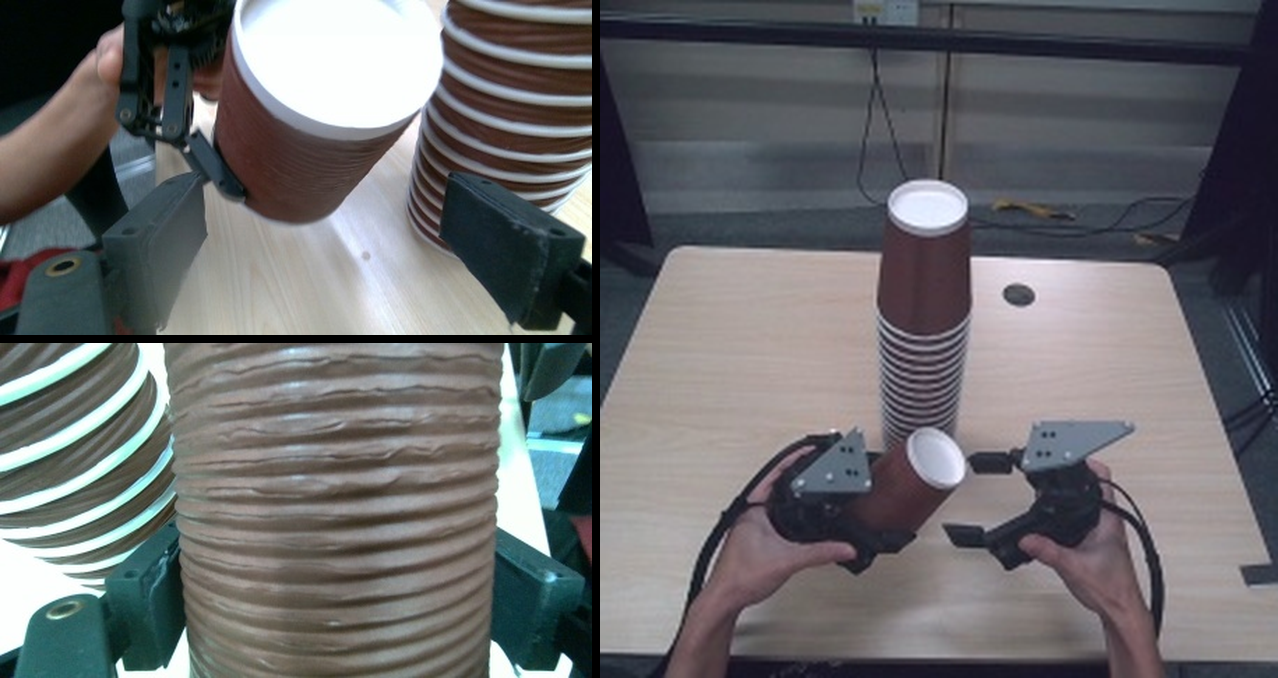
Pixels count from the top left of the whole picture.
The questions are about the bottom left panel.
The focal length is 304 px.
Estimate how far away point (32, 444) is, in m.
0.085
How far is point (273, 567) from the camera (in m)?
0.054
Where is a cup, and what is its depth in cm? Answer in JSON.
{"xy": [335, 516], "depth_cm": 5.0}
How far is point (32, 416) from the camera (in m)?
0.082
